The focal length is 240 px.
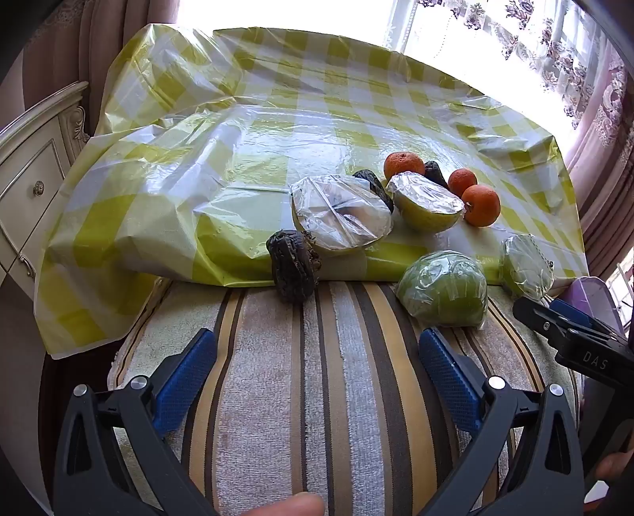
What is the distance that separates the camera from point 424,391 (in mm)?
86

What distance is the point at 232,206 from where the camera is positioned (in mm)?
167

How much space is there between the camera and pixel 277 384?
0.09 metres

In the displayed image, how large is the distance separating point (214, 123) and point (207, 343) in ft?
0.92

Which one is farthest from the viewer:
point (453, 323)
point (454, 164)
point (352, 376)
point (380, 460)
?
point (454, 164)

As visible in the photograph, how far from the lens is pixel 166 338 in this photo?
0.11 meters

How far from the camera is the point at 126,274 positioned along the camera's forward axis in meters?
0.14

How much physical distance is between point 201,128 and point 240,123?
53 millimetres

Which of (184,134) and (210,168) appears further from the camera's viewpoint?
(184,134)

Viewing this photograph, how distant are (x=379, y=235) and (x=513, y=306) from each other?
4.93 inches

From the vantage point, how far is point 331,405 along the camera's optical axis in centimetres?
8.2

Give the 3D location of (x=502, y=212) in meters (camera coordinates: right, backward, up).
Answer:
(0.256, -0.265, 0.071)

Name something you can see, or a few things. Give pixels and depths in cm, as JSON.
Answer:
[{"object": "dark wrinkled fruit", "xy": [294, 266], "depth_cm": 11.8}]

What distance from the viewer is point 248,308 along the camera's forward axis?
0.13 metres

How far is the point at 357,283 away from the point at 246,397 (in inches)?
3.81

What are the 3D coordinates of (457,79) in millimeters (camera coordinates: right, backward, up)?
(424, -497, 561)

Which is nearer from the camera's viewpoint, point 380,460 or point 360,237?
point 380,460

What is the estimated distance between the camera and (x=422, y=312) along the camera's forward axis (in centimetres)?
11.9
